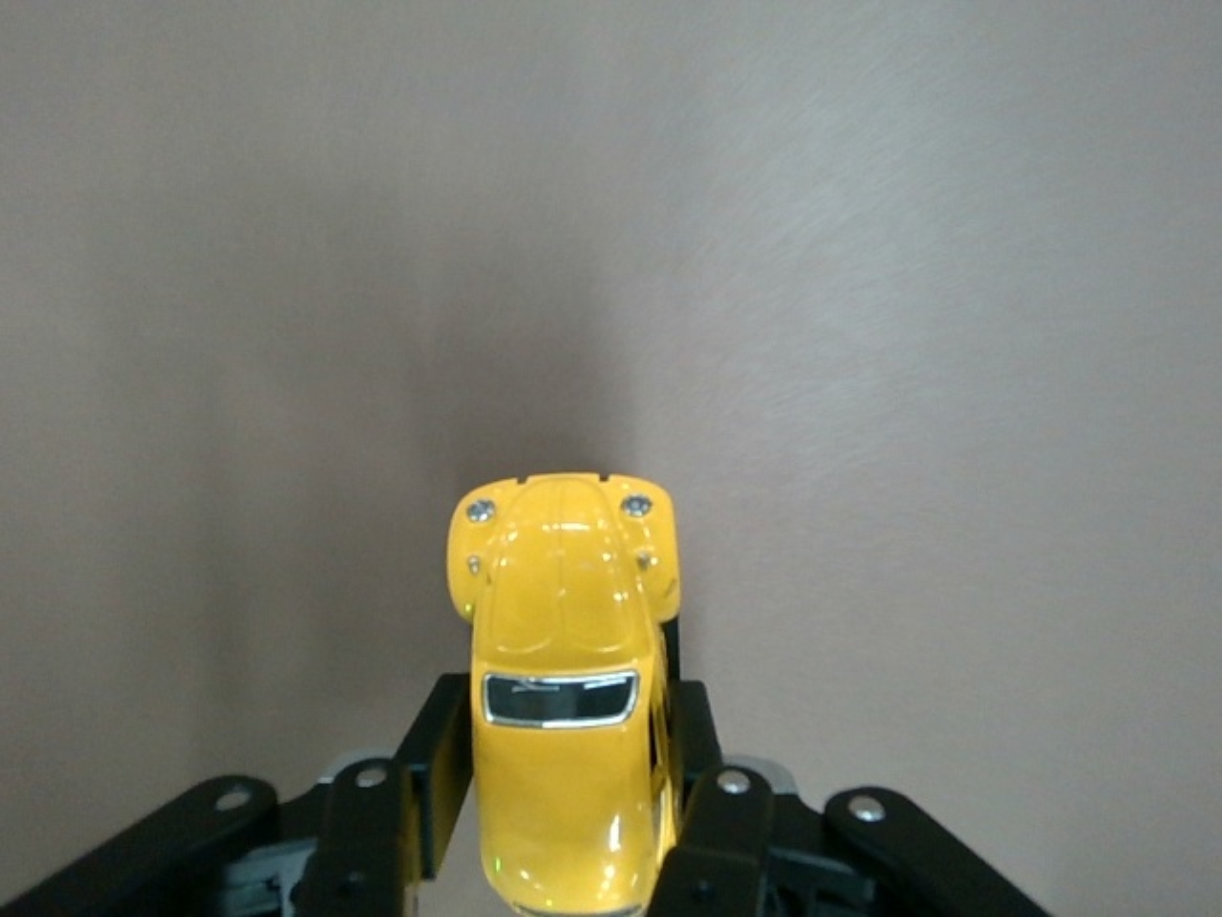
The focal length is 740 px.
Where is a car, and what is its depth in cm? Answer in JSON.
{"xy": [564, 612], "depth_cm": 14.1}
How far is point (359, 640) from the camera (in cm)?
20.6
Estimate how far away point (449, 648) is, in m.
0.205
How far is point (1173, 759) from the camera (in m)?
0.207
